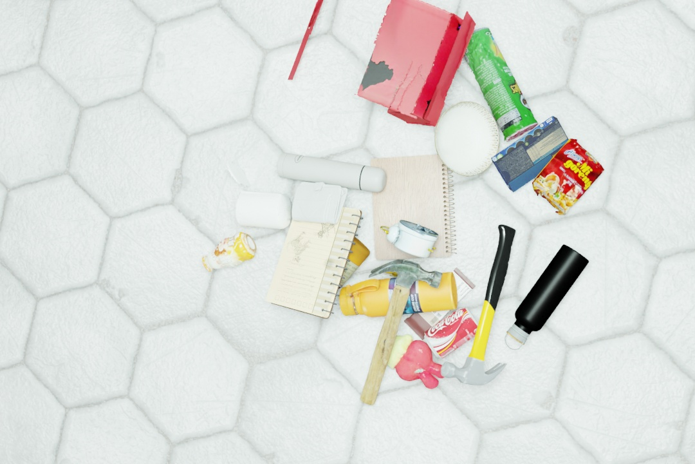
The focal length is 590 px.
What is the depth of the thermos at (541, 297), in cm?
117.4
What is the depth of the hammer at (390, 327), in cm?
116.4
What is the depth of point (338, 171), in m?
1.187
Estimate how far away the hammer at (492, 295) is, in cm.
116.3
